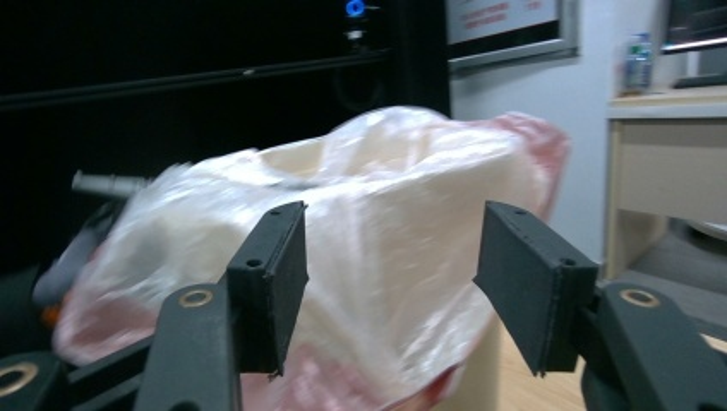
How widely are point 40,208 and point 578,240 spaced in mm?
1958

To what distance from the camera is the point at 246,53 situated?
1359 millimetres

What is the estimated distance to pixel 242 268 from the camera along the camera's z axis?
69 mm

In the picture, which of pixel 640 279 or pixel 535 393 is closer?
pixel 535 393

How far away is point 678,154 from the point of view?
122.4 cm

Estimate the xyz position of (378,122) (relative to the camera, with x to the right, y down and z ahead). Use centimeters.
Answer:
(1.2, -6.1, 27.3)

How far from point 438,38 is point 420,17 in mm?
113

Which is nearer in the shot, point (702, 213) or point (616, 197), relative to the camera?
point (702, 213)

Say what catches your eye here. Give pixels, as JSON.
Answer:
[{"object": "bag", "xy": [386, 187]}]

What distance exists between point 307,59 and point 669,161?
1.36 meters

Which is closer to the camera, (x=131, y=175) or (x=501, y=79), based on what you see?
(x=131, y=175)

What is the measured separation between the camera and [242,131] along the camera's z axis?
1.42 meters

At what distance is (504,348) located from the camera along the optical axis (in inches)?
18.07

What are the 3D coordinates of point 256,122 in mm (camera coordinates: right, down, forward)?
(-411, -322, 1445)

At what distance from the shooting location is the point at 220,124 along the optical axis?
1366 mm

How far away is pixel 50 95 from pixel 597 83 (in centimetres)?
176.2

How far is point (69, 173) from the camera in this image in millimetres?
1145

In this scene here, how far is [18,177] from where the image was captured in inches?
42.68
